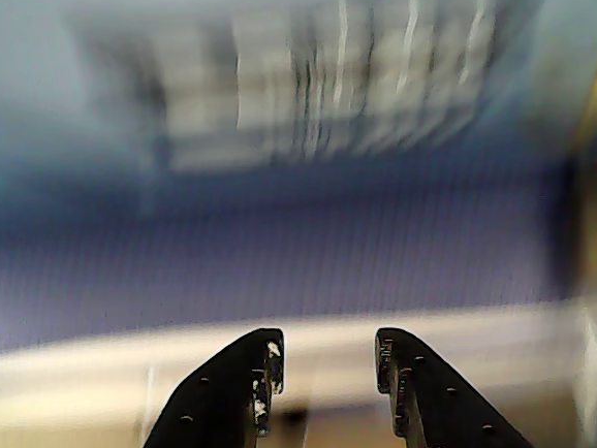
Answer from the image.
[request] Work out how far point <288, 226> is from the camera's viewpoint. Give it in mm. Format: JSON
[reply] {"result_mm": 399}
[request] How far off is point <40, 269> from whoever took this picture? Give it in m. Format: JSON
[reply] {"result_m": 0.401}
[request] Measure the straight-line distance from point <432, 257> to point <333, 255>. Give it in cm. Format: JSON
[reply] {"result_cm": 5.8}
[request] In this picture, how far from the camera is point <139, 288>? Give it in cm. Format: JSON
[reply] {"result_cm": 39.9}
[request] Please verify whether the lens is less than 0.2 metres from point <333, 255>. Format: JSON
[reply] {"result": false}
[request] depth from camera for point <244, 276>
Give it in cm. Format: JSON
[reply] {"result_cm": 39.8}
